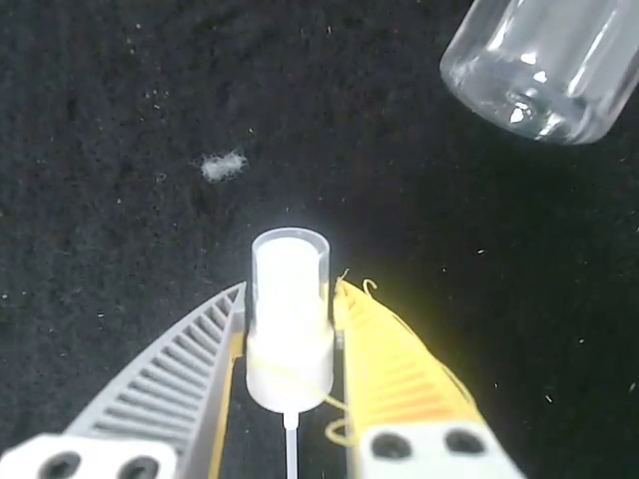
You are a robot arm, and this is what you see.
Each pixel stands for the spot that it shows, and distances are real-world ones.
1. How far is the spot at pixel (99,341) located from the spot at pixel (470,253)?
11.9 cm
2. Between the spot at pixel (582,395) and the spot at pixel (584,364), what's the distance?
1.0 cm
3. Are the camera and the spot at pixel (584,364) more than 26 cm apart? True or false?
false
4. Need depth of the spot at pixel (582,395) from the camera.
14.8 cm
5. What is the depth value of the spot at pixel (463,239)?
14.2 cm
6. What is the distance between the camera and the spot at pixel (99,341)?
14.2 cm
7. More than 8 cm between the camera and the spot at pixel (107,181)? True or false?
true
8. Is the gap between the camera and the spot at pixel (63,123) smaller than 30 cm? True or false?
true
